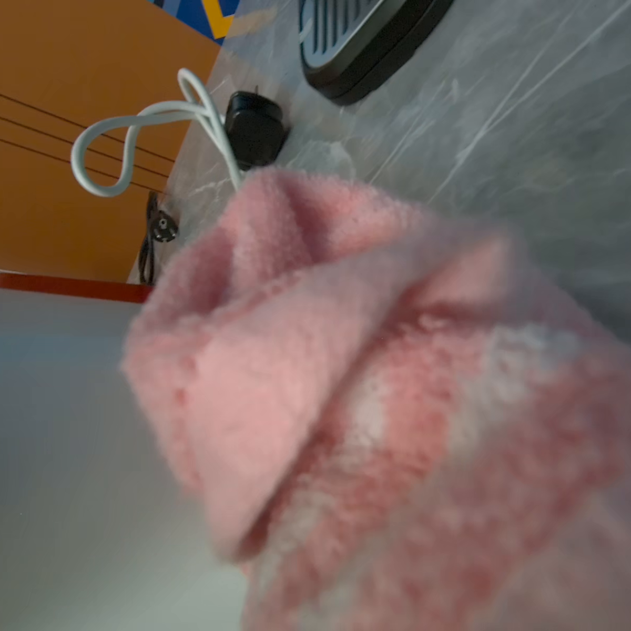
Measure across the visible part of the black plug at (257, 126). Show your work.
Real span: about 4.4 cm
Edges: (227, 135), (282, 120)
Span in pixels = sqrt((282 - 227)^2 + (135 - 120)^2) = 57 px
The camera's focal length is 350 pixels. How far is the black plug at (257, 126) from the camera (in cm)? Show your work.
Depth = focal length * real span / span in pixels = 350 * 4.4 / 57 = 27.0 cm
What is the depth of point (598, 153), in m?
0.110
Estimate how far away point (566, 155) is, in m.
0.117
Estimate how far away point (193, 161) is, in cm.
49.8
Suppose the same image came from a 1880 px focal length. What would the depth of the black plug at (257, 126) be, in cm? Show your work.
Depth = focal length * real span / span in pixels = 1880 * 4.4 / 57 = 145.1 cm
